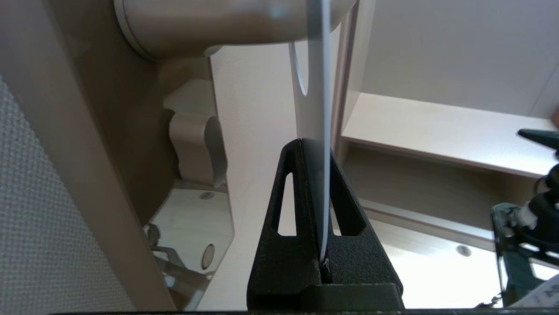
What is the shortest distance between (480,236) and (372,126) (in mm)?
641

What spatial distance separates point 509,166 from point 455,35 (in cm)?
61.2

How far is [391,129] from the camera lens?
120.6 cm

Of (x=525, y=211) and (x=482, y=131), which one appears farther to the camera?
(x=482, y=131)

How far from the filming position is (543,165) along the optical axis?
1.022 meters

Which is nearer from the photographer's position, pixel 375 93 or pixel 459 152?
pixel 459 152

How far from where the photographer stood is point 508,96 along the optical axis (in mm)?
1284

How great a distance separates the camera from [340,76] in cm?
96.7

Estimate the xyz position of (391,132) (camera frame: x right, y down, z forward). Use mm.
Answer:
(465, -114, 1188)

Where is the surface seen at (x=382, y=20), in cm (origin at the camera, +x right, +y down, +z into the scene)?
(47.0, -64.3, 131.0)

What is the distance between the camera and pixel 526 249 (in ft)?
1.895

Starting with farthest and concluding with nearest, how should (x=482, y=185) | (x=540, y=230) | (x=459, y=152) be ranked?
(x=482, y=185)
(x=459, y=152)
(x=540, y=230)

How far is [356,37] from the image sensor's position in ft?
3.267

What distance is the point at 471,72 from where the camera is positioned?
129.0 centimetres

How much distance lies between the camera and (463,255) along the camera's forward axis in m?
1.164

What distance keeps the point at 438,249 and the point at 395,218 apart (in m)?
0.209

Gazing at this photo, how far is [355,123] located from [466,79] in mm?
585
